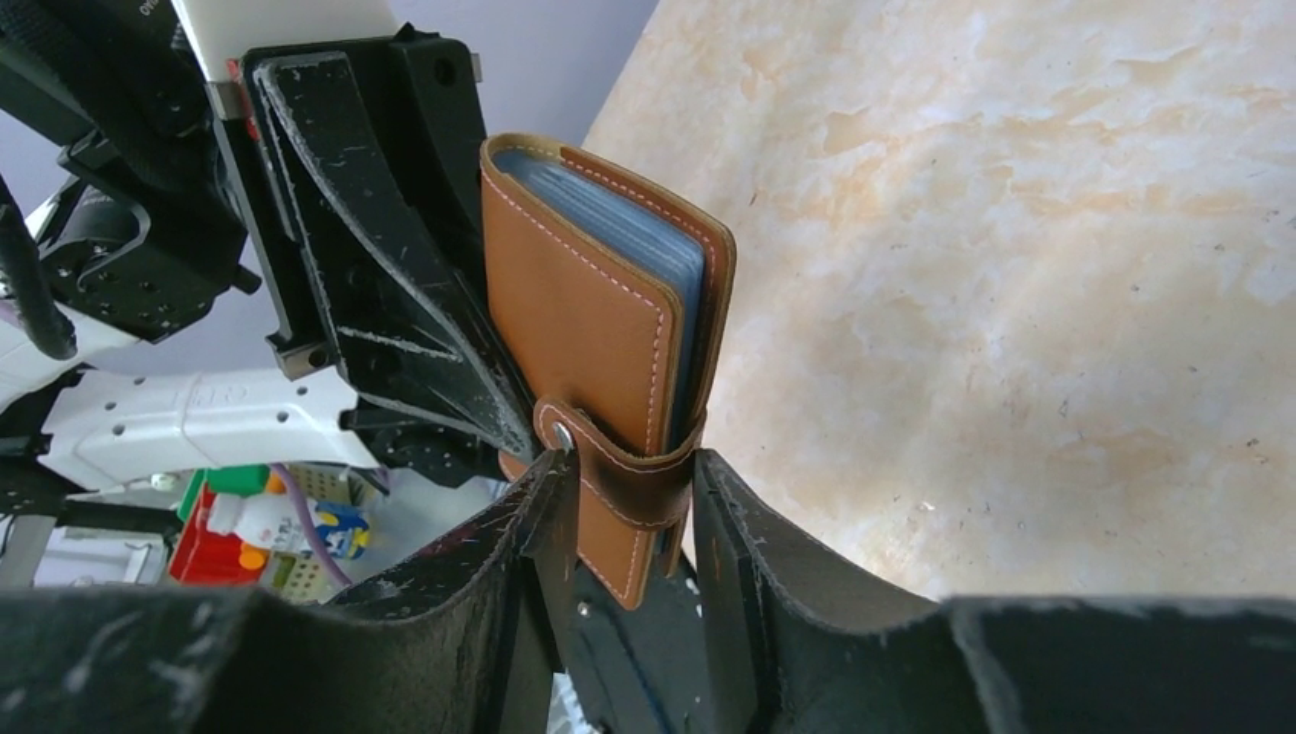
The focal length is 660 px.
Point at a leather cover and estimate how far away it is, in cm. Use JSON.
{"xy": [587, 317], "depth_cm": 13.8}
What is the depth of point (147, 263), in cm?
26.2
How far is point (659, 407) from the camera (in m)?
0.130
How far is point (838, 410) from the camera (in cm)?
32.4
